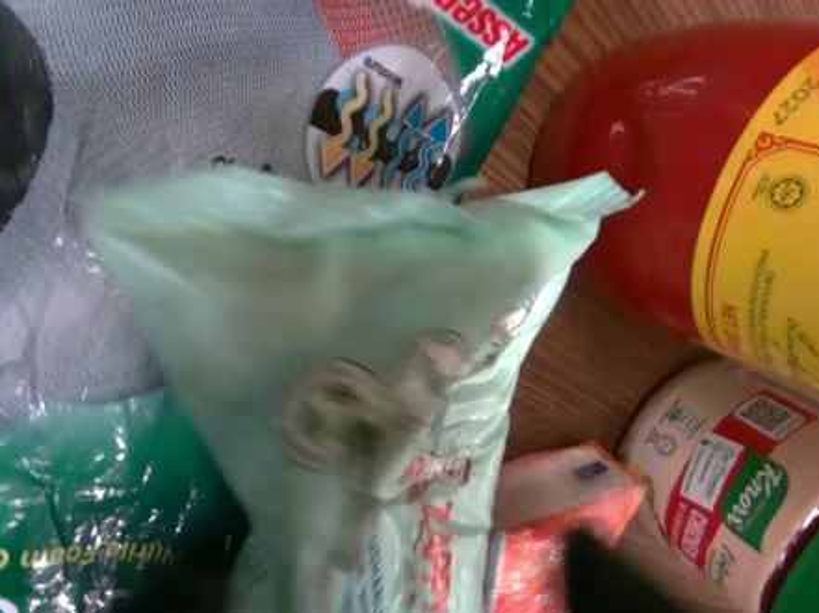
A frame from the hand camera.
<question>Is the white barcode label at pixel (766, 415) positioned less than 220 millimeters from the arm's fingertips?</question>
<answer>Yes.</answer>
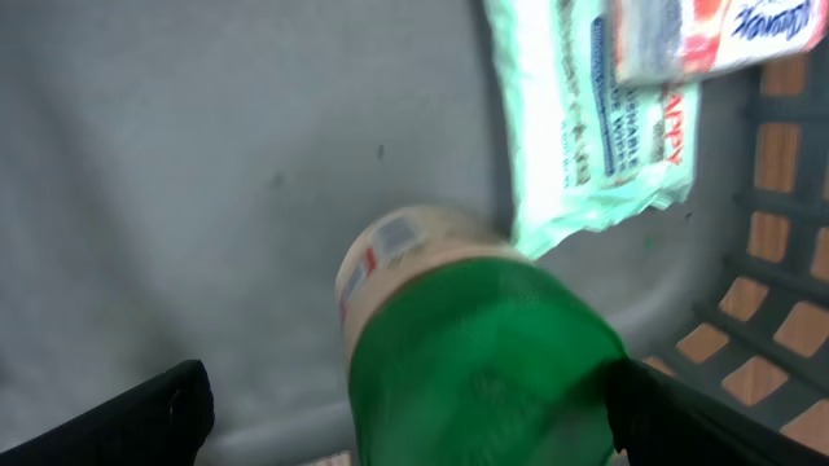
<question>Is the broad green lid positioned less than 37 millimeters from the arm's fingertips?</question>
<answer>Yes.</answer>
